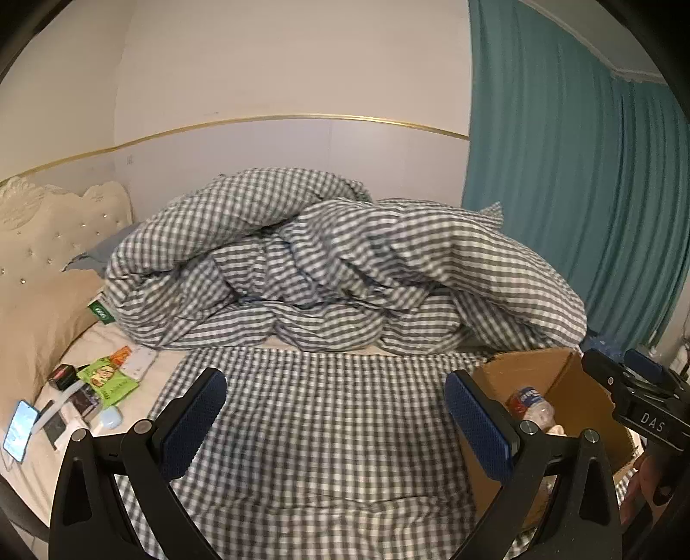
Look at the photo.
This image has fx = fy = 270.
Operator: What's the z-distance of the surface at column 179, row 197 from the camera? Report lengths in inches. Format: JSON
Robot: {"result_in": 49.3}
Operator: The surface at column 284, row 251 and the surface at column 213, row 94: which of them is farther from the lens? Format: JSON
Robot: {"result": "surface at column 213, row 94"}
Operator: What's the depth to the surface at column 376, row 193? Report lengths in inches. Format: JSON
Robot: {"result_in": 50.3}
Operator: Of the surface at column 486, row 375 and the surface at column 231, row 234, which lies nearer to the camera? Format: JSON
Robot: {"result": "surface at column 486, row 375"}
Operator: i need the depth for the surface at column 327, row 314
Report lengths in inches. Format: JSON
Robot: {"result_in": 23.3}
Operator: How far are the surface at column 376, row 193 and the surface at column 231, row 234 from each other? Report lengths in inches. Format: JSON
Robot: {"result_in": 38.2}
